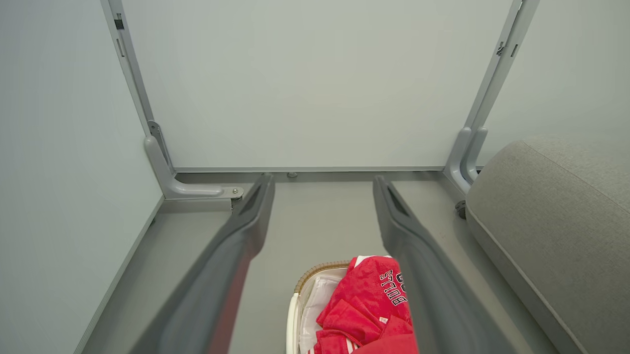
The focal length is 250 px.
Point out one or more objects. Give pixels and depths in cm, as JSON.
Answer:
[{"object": "clothing", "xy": [369, 309], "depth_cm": 44.1}]

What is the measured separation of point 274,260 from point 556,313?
58.3 centimetres

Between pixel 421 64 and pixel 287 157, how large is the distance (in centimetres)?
47.6

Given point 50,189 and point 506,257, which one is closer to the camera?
point 50,189

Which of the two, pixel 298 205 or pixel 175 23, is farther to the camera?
pixel 298 205

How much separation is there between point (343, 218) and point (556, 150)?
0.521 metres

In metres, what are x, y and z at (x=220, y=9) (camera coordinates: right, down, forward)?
(-0.215, -0.382, 0.536)

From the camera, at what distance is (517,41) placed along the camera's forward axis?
651 mm

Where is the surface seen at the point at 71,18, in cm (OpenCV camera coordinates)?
(-37.6, -24.4, 34.5)

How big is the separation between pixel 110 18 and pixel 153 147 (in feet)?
0.883

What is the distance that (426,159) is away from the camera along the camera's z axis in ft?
2.815

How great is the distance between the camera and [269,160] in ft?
2.590

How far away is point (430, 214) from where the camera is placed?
78.3cm

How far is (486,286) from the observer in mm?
593

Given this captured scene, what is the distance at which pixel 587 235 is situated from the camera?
1.249 ft

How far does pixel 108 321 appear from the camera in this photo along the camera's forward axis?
481 mm

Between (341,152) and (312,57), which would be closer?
(312,57)

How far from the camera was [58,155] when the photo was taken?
1.112 feet
